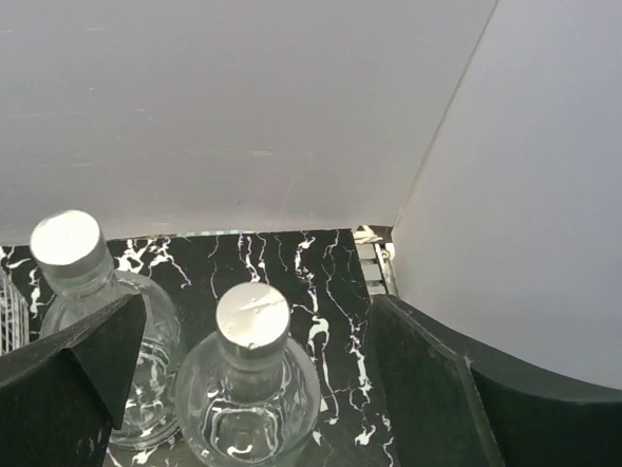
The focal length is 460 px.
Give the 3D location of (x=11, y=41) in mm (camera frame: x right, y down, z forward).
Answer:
(-217, -139, 311)

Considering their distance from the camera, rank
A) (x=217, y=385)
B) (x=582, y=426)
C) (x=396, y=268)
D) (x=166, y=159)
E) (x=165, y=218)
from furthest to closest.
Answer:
(x=396, y=268) > (x=165, y=218) > (x=166, y=159) > (x=217, y=385) > (x=582, y=426)

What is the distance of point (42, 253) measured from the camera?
19.9 centimetres

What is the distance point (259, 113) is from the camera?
0.402m

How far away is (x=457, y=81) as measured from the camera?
1.309 feet

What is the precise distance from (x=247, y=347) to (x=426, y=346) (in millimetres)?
104

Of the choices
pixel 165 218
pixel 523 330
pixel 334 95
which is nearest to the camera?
pixel 523 330

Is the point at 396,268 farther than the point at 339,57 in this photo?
Yes

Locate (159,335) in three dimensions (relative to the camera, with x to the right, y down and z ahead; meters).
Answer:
(-0.097, 0.065, 0.284)

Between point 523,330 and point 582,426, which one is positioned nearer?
point 582,426

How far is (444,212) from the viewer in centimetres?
43.1

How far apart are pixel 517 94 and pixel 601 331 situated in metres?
0.159

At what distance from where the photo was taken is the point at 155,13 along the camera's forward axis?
0.314 meters

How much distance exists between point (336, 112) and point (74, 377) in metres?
0.360

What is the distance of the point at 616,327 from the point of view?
0.248 meters

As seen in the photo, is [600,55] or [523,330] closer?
[600,55]

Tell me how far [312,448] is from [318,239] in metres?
0.225

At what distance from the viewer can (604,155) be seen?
0.254 meters

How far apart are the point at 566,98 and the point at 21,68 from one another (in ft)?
1.222

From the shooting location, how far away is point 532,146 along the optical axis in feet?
1.012

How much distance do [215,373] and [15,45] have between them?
0.908 ft

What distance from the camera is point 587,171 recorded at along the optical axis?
0.265 metres

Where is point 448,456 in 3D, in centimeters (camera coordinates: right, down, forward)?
(2.6, 4.3, 9.1)
